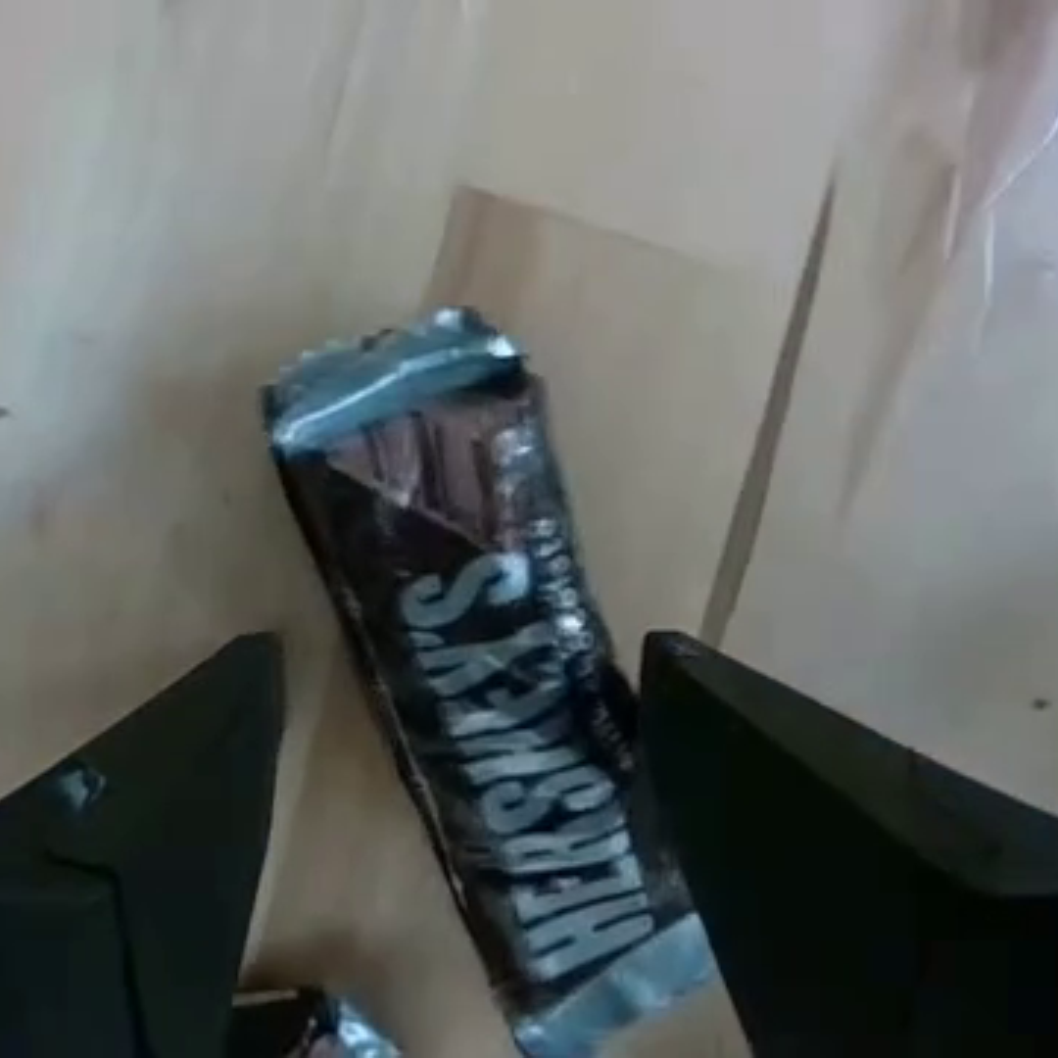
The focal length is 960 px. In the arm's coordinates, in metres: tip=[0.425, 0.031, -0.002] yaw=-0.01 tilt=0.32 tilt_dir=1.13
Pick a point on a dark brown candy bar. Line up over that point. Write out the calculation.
Dark brown candy bar: pixel (486, 709)
Going straight down, the gripper lands at: (482, 683)
Offset right in the image: about -0.002 m
Offset up in the image: about -0.001 m
Image right, in the arm's axes = (cos(yaw), sin(yaw)) = (cos(-0.01), sin(-0.01)) = (1.000, -0.010)
Image up, in the arm's axes = (-sin(yaw), cos(yaw)) = (0.010, 1.000)
Move = offset right * image right + offset up * image up = -0.002 * (1.000, -0.010) + (-0.001) * (0.010, 1.000) = (-0.002, -0.001) m
New position = tip + move = (0.425, 0.031) + (-0.002, -0.001) = (0.423, 0.030) m
Distance to move = sqrt((-0.002)^2 + (-0.001)^2) = 0.002 m
Lined up before moving (within 0.02 m)? 0.002 < 0.02, so yes
